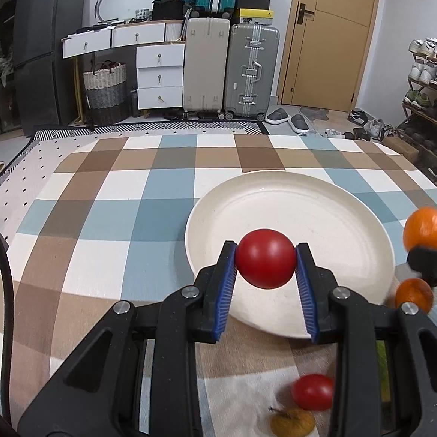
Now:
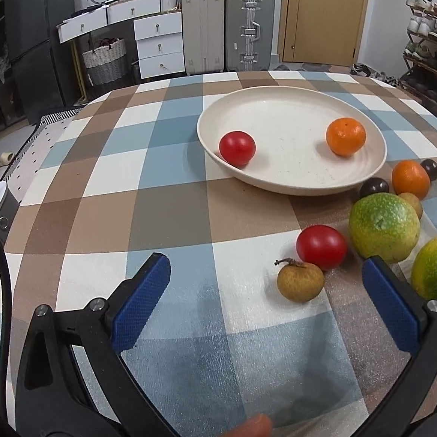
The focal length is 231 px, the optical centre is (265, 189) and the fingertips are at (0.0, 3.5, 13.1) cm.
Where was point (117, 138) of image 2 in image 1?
[98, 216]
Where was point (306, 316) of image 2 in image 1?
out of view
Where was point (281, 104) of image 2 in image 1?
[281, 192]
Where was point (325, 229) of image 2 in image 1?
[321, 381]
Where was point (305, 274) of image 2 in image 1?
[298, 425]
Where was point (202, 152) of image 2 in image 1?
[188, 268]
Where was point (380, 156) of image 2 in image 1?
[387, 267]
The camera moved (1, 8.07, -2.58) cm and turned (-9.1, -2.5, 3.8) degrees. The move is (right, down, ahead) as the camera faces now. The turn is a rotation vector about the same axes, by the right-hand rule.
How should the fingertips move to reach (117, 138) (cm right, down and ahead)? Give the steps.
In image 1: (98, 216)
Lens distortion: too large to triangulate
Depth ≈ 26.8 cm
Right of the camera ≈ -20.7 cm
Down from the camera ≈ -7.0 cm
Offset = (right, down, depth) - fingertips = (-20.7, -7.0, 26.8) - (0.0, 3.5, 13.1) = (-20.7, -10.5, 13.7) cm
Between the fingers? no
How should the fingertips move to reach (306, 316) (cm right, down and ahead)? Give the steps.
In image 1: out of view, so can't triangulate
Depth ≈ 13.7 cm
Right of the camera ≈ 2.7 cm
Down from the camera ≈ 8.6 cm
Offset = (right, down, depth) - fingertips = (2.7, 8.6, 13.7) - (0.0, 3.5, 13.1) = (2.7, 5.1, 0.6) cm
Between the fingers? no
